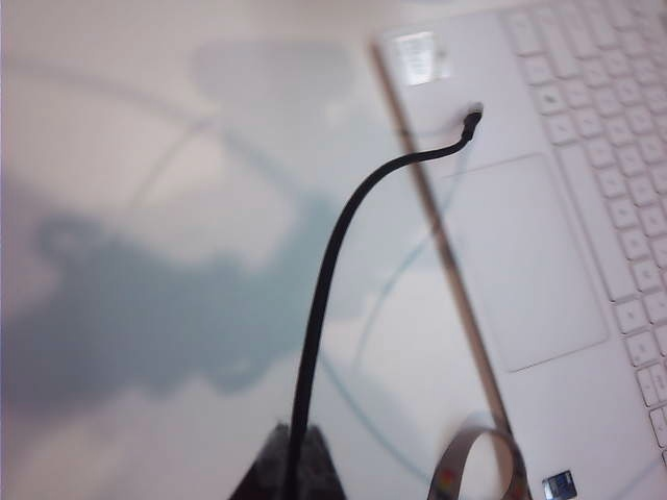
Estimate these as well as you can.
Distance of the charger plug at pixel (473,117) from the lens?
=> 10.8 in
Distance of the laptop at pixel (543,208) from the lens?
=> 10.8 in
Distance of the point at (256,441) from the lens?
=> 9.2 in
